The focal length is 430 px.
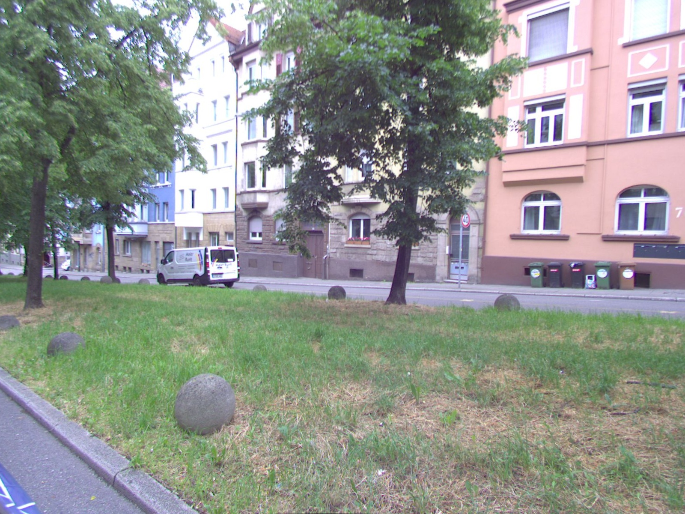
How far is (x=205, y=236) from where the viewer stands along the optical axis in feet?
106

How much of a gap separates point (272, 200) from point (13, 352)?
21727 millimetres

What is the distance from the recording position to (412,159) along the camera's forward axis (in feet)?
30.3

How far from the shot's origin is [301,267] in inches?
1022

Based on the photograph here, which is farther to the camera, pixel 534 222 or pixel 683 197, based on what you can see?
pixel 534 222

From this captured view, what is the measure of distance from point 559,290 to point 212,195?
2507 cm

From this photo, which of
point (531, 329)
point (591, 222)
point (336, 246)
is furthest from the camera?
point (336, 246)

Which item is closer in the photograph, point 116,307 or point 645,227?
point 116,307

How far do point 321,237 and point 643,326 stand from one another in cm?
1986

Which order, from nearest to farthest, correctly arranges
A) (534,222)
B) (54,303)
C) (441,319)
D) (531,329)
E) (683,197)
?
1. (531,329)
2. (441,319)
3. (54,303)
4. (683,197)
5. (534,222)

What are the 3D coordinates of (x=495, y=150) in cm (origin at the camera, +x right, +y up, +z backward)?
(281, 190, -791)

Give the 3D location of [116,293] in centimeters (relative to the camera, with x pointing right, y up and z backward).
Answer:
(-745, -117, -1386)

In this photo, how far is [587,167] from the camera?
15712mm

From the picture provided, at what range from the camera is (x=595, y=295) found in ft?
44.0

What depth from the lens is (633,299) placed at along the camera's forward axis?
1279 cm

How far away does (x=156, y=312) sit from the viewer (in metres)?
8.78

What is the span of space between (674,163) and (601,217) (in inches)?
101

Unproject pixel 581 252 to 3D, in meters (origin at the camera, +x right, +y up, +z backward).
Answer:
(8.71, 0.15, -15.89)

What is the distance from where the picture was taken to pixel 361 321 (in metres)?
7.20

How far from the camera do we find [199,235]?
33.0 meters

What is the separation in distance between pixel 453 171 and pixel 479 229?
1184 cm

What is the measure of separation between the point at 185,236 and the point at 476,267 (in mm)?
24536

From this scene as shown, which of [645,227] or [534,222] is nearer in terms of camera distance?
[645,227]
